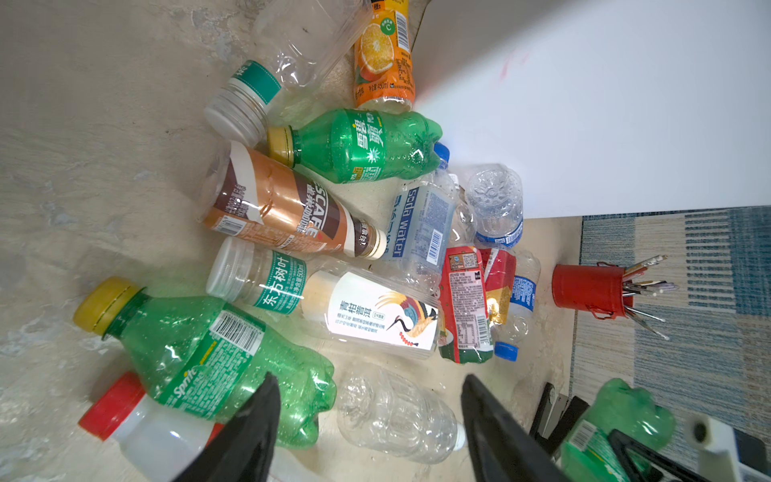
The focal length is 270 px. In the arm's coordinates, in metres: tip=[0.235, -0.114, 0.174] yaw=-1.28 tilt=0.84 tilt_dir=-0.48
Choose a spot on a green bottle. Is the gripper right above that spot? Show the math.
Green bottle: pixel (204, 352)
Where the gripper would land: (265, 328)
Offset right in the picture ≈ -0.035 m
Offset up in the picture ≈ -0.008 m
Picture right, in the arm's axes = (cos(yaw), sin(yaw)) = (cos(-1.28), sin(-1.28)) = (0.287, -0.958)
Picture up, in the arm's axes = (-sin(yaw), cos(yaw)) = (0.958, 0.287)
Move = offset right × picture right + offset up × picture up = -0.035 × (0.287, -0.958) + (-0.008) × (0.958, 0.287) = (-0.018, 0.031) m
Goal = tip + move = (0.235, -0.114) + (-0.018, 0.031) = (0.217, -0.083) m
Length of the move = √((-0.018)² + 0.031²) = 0.036 m
Lined up (within 0.02 m)? 0.036 ≥ 0.02, so no
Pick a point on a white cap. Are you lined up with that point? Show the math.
White cap: pixel (229, 275)
Where the gripper would land: (265, 328)
Offset right in the picture ≈ -0.023 m
Offset up in the picture ≈ 0.033 m
Picture right, in the arm's axes = (cos(yaw), sin(yaw)) = (cos(-1.28), sin(-1.28)) = (0.287, -0.958)
Picture up, in the arm's axes = (-sin(yaw), cos(yaw)) = (0.958, 0.287)
Move = offset right × picture right + offset up × picture up = -0.023 × (0.287, -0.958) + 0.033 × (0.958, 0.287) = (0.025, 0.032) m
Goal = tip + move = (0.235, -0.114) + (0.025, 0.032) = (0.260, -0.082) m
Length of the move = √(0.025² + 0.032²) = 0.041 m
Lined up (within 0.02 m)? 0.041 ≥ 0.02, so no
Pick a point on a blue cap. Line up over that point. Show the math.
Blue cap: pixel (507, 352)
Where the gripper would land: (265, 328)
Offset right in the picture ≈ 0.344 m
Offset up in the picture ≈ -0.082 m
Picture right, in the arm's axes = (cos(yaw), sin(yaw)) = (cos(-1.28), sin(-1.28)) = (0.287, -0.958)
Picture up, in the arm's axes = (-sin(yaw), cos(yaw)) = (0.958, 0.287)
Move = offset right × picture right + offset up × picture up = 0.344 × (0.287, -0.958) + (-0.082) × (0.958, 0.287) = (0.020, -0.353) m
Goal = tip + move = (0.235, -0.114) + (0.020, -0.353) = (0.255, -0.467) m
Length of the move = √(0.020² + (-0.353)²) = 0.354 m
Lined up already (within 0.02 m)? 0.354 ≥ 0.02, so no
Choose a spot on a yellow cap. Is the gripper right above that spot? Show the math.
Yellow cap: pixel (105, 302)
Where the gripper would land: (265, 328)
Offset right in the picture ≈ -0.080 m
Offset up in the picture ≈ 0.021 m
Picture right, in the arm's axes = (cos(yaw), sin(yaw)) = (cos(-1.28), sin(-1.28)) = (0.287, -0.958)
Picture up, in the arm's axes = (-sin(yaw), cos(yaw)) = (0.958, 0.287)
Move = offset right × picture right + offset up × picture up = -0.080 × (0.287, -0.958) + 0.021 × (0.958, 0.287) = (-0.003, 0.083) m
Goal = tip + move = (0.235, -0.114) + (-0.003, 0.083) = (0.232, -0.031) m
Length of the move = √((-0.003)² + 0.083²) = 0.083 m
Lined up (within 0.02 m)? 0.083 ≥ 0.02, so no
